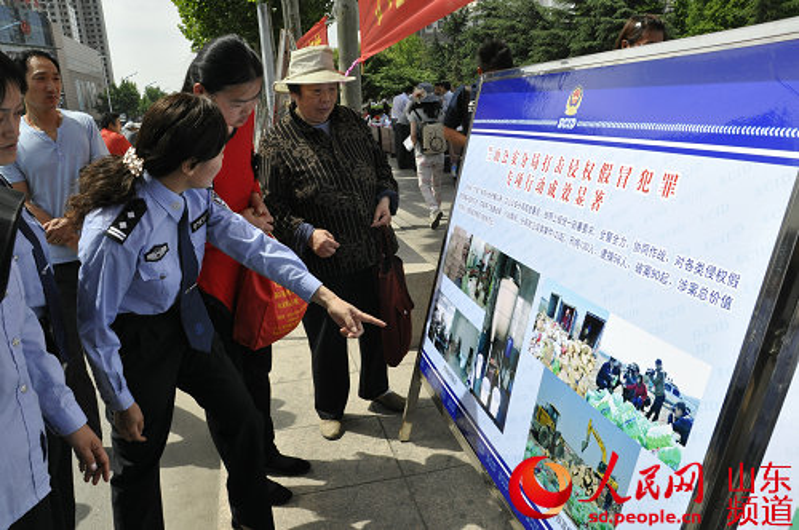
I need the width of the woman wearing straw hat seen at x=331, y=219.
Looks like 0.49 metres.
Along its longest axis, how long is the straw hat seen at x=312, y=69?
It measures roughly 0.32 metres.
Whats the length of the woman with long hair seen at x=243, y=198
around 1.70 metres
